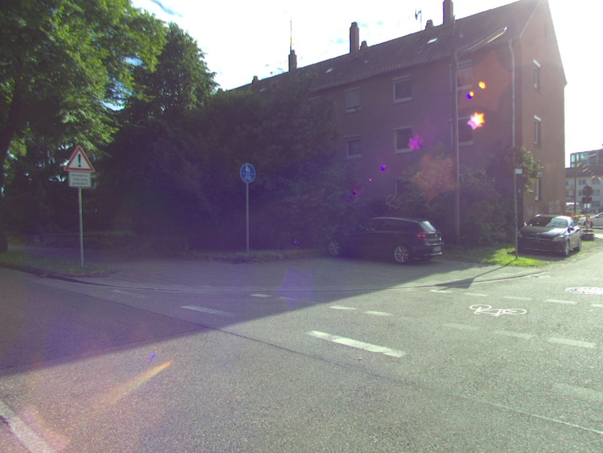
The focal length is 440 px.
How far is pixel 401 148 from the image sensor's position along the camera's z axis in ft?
95.1

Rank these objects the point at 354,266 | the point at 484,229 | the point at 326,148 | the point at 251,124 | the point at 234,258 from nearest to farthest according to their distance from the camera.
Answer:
the point at 354,266, the point at 234,258, the point at 484,229, the point at 326,148, the point at 251,124

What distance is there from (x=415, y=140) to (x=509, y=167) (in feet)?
21.7

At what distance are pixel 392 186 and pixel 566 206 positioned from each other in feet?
38.0

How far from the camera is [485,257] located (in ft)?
49.2

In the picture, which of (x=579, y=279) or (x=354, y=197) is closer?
(x=579, y=279)

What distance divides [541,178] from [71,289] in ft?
57.9

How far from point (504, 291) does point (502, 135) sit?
14.0 m

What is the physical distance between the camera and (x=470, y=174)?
17.7m

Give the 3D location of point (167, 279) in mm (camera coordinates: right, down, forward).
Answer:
(-3384, 1296, 11333)

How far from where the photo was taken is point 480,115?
21.2 metres

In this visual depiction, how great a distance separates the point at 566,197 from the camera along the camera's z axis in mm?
26670

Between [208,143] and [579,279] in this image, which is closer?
[579,279]

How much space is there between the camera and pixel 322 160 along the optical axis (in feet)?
59.8

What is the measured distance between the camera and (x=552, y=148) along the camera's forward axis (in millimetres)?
24153

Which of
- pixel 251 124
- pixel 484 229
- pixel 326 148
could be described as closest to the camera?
pixel 484 229

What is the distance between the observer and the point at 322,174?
62.5 feet

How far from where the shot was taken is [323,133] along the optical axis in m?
17.0

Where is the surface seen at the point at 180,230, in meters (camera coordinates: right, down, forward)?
(-5.17, 0.15, 19.06)

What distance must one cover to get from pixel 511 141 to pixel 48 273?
19317 mm

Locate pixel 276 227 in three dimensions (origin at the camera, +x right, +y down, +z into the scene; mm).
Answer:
(-1010, 38, 17639)

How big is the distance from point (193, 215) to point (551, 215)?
19194 mm

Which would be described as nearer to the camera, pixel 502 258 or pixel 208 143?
pixel 502 258
